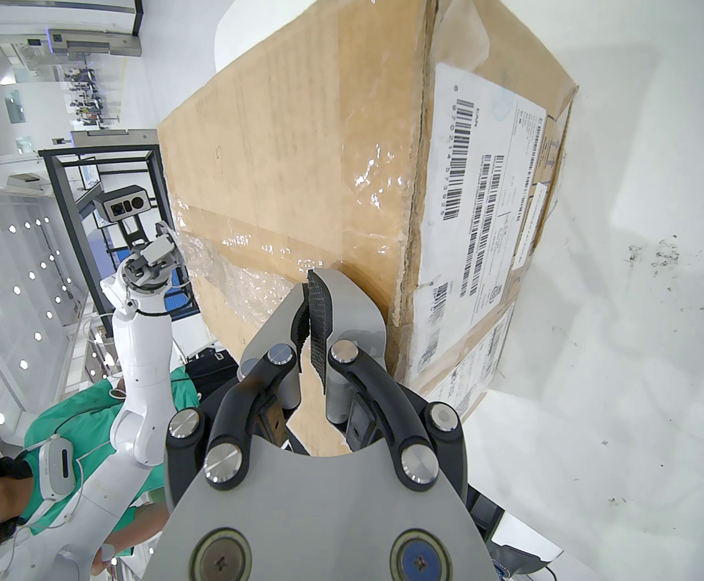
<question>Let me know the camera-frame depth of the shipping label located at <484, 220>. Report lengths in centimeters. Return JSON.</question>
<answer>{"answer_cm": 11}</answer>
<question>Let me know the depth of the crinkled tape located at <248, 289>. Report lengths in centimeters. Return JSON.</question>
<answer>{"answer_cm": 19}</answer>
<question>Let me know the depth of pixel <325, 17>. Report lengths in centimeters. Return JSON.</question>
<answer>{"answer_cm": 7}</answer>
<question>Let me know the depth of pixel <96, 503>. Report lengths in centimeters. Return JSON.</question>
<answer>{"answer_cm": 43}</answer>
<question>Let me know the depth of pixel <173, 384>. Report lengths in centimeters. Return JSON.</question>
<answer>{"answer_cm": 84}</answer>
